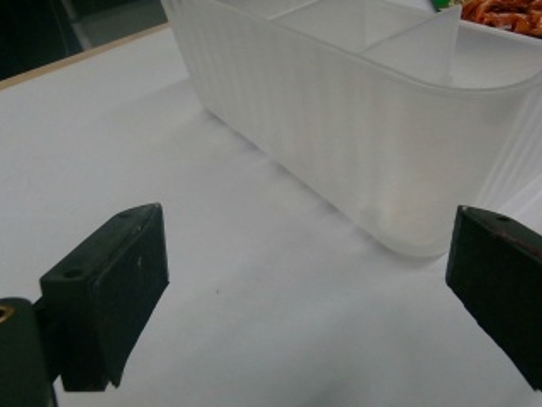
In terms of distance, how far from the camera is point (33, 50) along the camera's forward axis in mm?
1440

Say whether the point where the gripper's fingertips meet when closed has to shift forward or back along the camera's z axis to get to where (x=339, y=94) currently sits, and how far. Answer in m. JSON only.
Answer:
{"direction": "forward", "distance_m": 0.028}

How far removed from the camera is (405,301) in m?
0.160

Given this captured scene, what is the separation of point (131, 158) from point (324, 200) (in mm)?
138

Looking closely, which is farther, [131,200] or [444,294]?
[131,200]

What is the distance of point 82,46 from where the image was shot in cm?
149.1

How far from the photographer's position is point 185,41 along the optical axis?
0.239 metres

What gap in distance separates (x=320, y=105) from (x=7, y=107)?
1.021 feet

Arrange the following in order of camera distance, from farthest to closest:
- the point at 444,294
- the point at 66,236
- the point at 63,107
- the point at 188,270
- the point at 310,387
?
the point at 63,107 > the point at 66,236 > the point at 188,270 > the point at 444,294 > the point at 310,387

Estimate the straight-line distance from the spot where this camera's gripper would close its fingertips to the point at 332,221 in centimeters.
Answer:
8.5

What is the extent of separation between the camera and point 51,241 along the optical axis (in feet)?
0.679

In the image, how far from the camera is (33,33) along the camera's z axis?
1.413m

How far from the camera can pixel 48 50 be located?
1469mm

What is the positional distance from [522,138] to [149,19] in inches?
70.76

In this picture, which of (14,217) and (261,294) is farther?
(14,217)

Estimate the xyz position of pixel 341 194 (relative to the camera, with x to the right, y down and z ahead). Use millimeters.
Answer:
(35, -5, 182)

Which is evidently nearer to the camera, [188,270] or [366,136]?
[366,136]

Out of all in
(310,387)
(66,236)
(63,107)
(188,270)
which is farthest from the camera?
(63,107)

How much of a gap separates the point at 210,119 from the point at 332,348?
0.190m

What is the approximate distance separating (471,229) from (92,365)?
0.087 m

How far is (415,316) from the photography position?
0.507 ft

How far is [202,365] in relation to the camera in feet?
0.492

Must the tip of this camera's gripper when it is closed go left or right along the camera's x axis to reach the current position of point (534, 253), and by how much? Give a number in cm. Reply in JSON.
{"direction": "right", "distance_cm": 4.2}

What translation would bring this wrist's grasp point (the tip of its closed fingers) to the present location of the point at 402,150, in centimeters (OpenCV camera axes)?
(3.6, -2.7, 1.7)

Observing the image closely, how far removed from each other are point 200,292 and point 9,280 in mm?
104

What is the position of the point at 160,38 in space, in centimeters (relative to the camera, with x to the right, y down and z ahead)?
(-12.4, -18.4, 40.9)

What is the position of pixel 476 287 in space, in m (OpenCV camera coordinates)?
(0.049, 0.020, 0.087)
